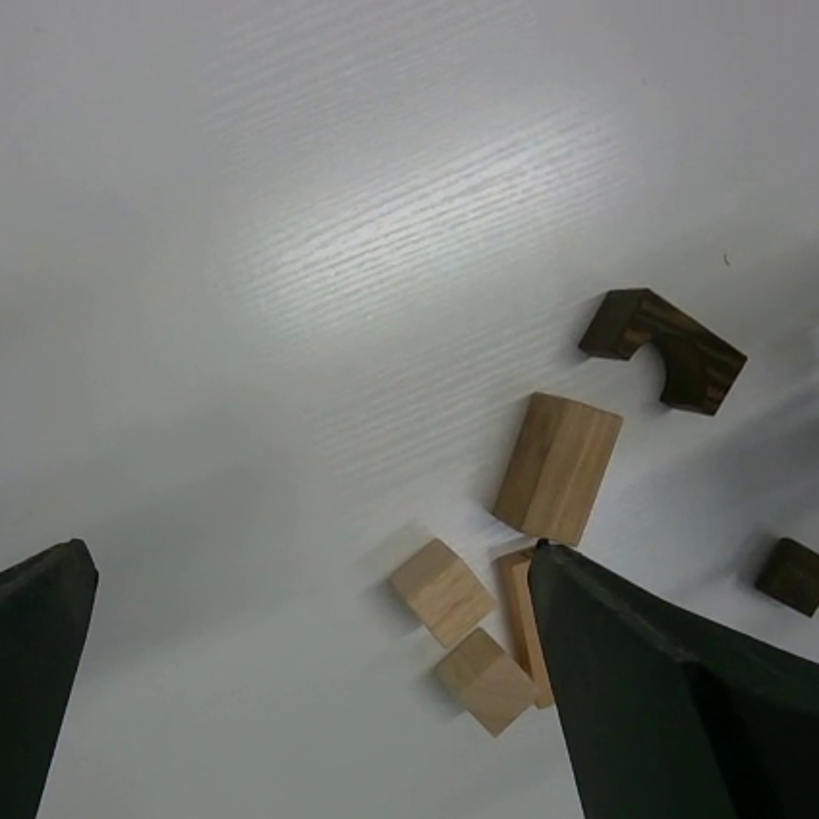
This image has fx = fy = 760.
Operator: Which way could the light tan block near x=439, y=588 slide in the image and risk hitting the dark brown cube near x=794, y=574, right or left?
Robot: right
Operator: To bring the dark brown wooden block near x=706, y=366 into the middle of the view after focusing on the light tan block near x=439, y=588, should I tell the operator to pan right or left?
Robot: right
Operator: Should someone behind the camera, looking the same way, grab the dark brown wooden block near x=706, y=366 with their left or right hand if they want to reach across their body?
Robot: left
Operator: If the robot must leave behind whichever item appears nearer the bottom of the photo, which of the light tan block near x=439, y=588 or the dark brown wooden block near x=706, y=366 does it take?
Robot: the dark brown wooden block
